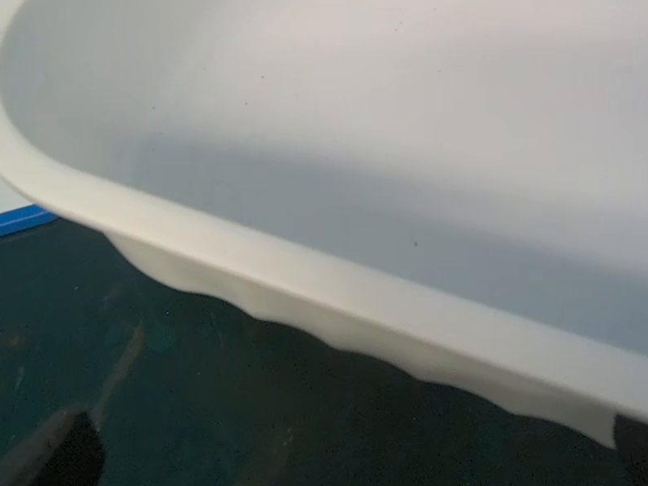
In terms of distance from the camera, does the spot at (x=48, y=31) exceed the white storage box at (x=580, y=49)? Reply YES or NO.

NO

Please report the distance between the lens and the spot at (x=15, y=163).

Roughly 12.1 centimetres from the viewpoint.

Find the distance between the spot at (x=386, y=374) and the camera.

The camera is 17.0 centimetres from the spot at (x=386, y=374).

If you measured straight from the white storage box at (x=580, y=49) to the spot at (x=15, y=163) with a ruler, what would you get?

approx 19.7 centimetres

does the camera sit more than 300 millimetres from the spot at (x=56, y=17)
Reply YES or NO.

NO

